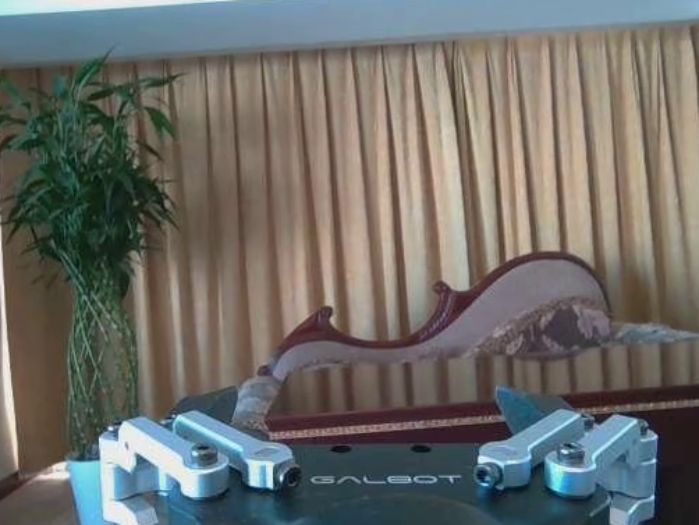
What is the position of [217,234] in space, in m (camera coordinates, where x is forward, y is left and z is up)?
(3.149, 0.757, 0.160)

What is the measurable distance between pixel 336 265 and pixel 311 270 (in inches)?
5.83

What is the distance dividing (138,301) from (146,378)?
0.443 m

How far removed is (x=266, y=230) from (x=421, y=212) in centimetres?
89.5

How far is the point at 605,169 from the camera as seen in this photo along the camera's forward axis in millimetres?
3256

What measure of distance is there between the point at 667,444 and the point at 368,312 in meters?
2.189

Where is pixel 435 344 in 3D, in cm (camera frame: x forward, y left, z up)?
(259.1, -40.3, -38.7)

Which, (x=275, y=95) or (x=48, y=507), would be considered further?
(x=275, y=95)

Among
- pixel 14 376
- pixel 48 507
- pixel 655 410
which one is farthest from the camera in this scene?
pixel 14 376

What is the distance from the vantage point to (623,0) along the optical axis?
273.6cm

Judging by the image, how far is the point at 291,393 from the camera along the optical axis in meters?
1.200

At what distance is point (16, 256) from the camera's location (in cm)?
305.0

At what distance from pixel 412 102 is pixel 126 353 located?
2.062 metres

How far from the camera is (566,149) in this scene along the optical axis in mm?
3262

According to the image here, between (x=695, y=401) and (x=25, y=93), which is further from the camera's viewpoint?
(x=25, y=93)

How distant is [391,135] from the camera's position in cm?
320.7

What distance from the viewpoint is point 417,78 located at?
3207 mm

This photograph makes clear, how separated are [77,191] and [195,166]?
36.44 inches

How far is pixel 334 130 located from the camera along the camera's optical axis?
318.6 centimetres

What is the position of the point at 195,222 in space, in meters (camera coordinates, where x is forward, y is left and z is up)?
(3.143, 0.885, 0.232)

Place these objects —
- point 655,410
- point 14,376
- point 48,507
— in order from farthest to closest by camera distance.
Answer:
point 14,376 > point 48,507 > point 655,410

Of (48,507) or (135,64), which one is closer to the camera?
(48,507)

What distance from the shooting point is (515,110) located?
3257mm
